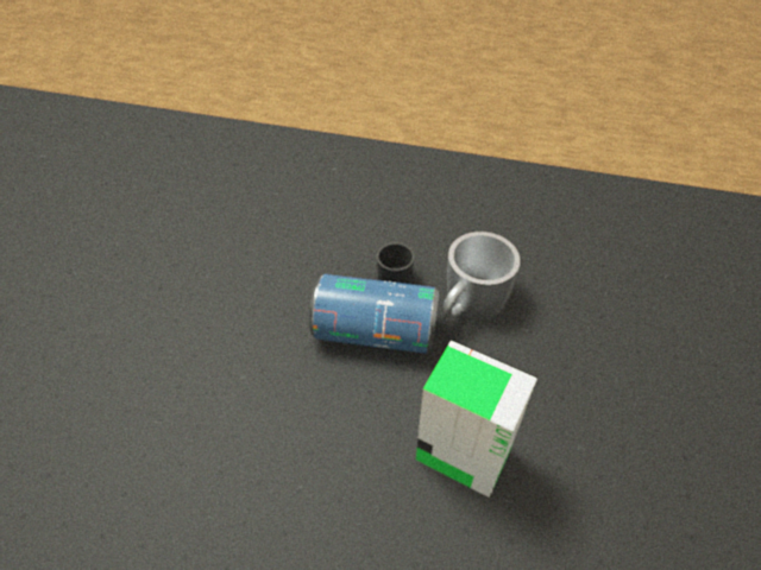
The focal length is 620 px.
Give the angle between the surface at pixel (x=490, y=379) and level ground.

0°

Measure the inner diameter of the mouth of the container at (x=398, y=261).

1.5 inches

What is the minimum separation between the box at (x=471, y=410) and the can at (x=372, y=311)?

2.3 inches

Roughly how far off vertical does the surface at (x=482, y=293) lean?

2°

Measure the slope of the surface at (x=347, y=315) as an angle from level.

46°

